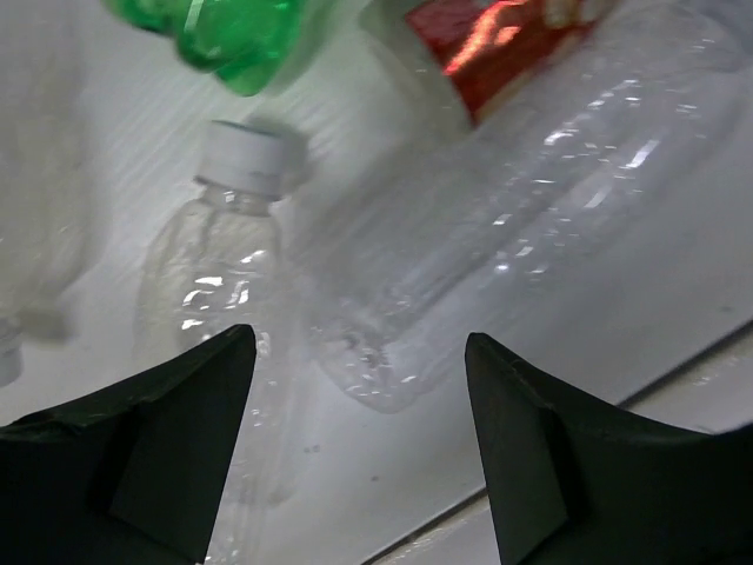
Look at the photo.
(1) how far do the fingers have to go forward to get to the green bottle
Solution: 8 cm
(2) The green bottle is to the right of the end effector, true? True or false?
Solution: false
